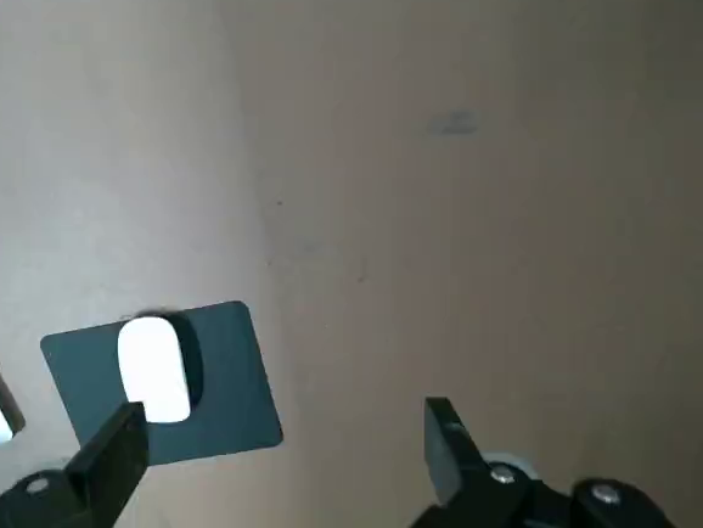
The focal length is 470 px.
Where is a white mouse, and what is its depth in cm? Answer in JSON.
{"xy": [147, 344], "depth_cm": 42.5}
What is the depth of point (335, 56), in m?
0.369
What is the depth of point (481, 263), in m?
0.417
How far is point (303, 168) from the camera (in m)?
0.394
